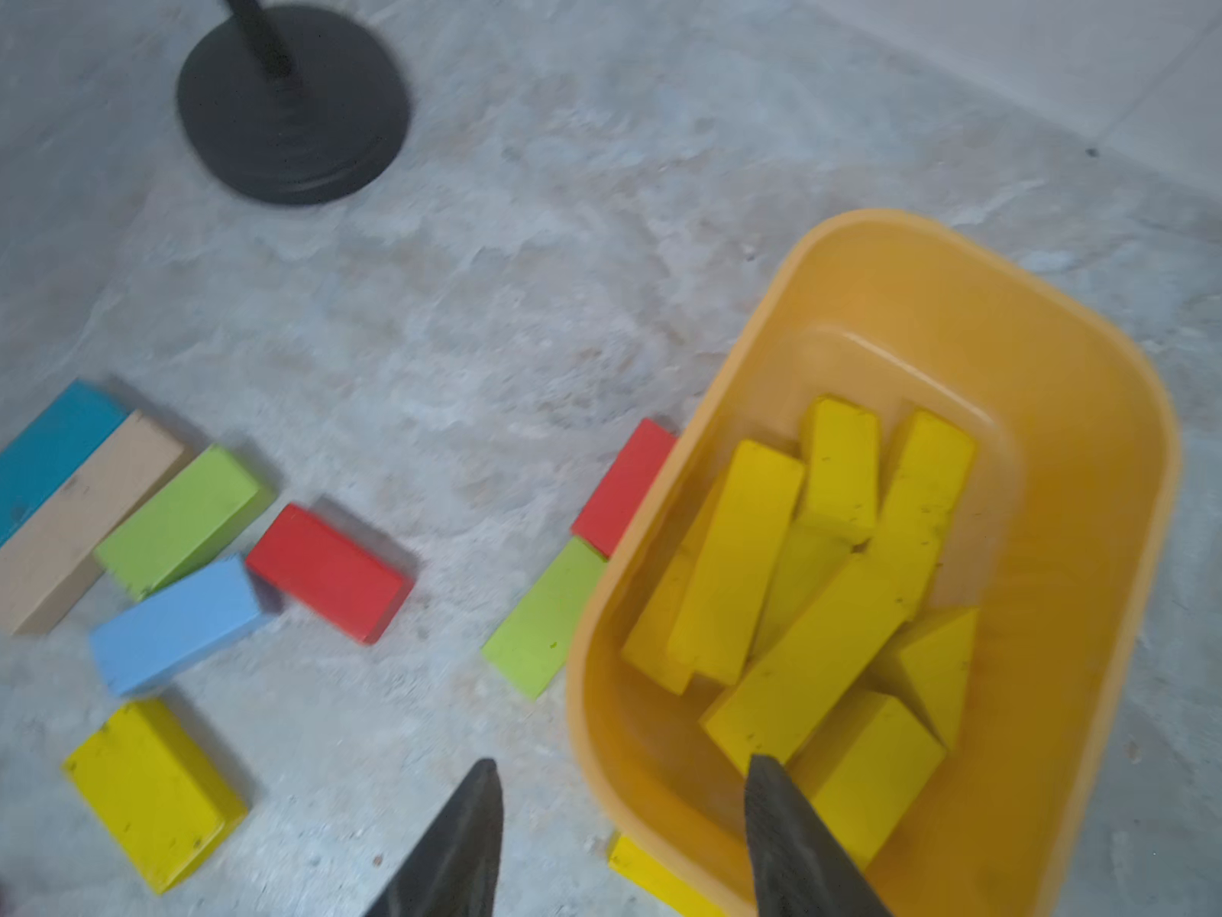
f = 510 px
Question: Next, the distance between the yellow building block at pixel (143, 775) and the red block at pixel (302, 558).
Answer: about 8.9 centimeters

Question: How far does the red block at pixel (302, 558) extend at its longest?
Answer: about 6.4 centimeters

Question: how long is the yellow building block at pixel (143, 775) actually, not in the image
Answer: about 6.3 centimeters

